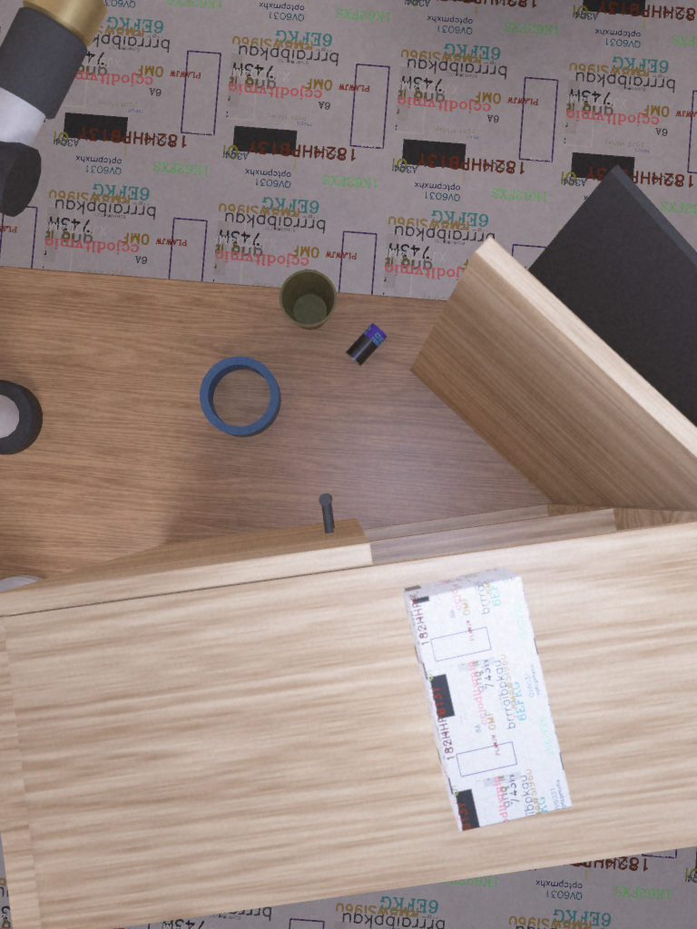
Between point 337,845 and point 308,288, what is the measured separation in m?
0.744

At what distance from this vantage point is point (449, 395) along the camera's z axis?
3.683 feet

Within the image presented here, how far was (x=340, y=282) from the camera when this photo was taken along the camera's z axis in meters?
2.052

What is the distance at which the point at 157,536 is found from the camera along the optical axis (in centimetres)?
119.5

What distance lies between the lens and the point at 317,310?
3.941 ft

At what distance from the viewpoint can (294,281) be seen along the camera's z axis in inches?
44.97

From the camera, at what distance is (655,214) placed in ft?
2.495

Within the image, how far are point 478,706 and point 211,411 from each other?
0.697 metres

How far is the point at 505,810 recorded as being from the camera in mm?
528

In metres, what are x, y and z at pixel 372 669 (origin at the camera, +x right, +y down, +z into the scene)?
(0.015, 0.130, 0.599)

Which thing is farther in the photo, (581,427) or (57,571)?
(57,571)

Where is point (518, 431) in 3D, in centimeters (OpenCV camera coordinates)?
(17.7, -3.4, 98.2)

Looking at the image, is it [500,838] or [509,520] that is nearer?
[500,838]

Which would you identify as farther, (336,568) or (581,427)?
(581,427)

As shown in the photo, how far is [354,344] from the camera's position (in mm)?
1184

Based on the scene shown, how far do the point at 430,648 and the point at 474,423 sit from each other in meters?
0.650

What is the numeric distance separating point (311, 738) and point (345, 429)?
642mm
